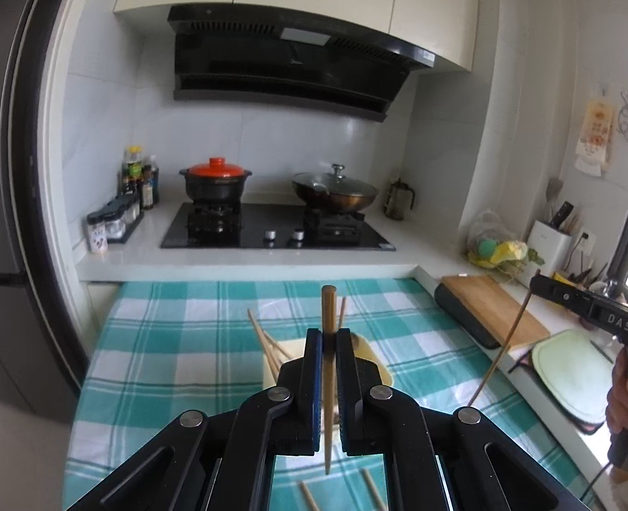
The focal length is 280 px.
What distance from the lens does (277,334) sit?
23.17 inches

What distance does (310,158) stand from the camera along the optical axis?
122.1 centimetres

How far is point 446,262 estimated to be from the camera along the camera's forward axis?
36.18 inches

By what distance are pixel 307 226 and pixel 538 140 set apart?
950 mm

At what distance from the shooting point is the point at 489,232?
35.32 inches

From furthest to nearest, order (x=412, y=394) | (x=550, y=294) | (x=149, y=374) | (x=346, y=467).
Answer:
(x=412, y=394) > (x=149, y=374) > (x=346, y=467) > (x=550, y=294)

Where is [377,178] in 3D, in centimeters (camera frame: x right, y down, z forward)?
(31.0, -38.2, 134.1)

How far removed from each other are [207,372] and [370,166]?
115.6 centimetres

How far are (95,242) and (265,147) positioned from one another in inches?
30.88

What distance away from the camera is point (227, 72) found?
0.843 m

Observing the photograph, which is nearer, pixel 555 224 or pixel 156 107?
pixel 555 224

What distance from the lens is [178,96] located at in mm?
874

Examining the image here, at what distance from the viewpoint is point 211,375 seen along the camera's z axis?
46.0 centimetres

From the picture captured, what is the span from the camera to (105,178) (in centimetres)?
74.8

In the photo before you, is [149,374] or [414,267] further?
[414,267]

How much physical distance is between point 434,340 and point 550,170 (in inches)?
31.70

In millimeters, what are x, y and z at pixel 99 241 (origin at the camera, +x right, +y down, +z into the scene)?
(-597, -45, 626)

